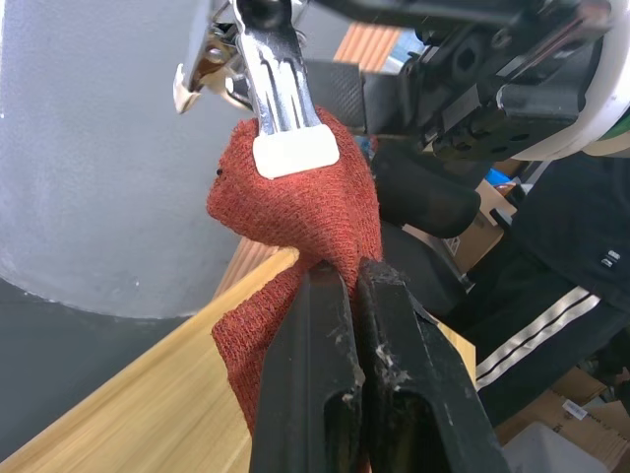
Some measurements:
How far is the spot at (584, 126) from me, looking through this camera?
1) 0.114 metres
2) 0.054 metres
1) 0.114 metres
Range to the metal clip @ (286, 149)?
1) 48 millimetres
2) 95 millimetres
2) 95 millimetres
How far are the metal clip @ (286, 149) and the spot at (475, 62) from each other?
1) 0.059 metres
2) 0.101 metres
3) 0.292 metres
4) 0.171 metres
1) 0.059 metres
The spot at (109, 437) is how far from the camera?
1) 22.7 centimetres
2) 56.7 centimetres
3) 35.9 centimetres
1) 22.7 centimetres
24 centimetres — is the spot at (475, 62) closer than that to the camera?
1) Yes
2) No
1) Yes
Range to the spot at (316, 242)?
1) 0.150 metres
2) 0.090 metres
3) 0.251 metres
2) 0.090 metres
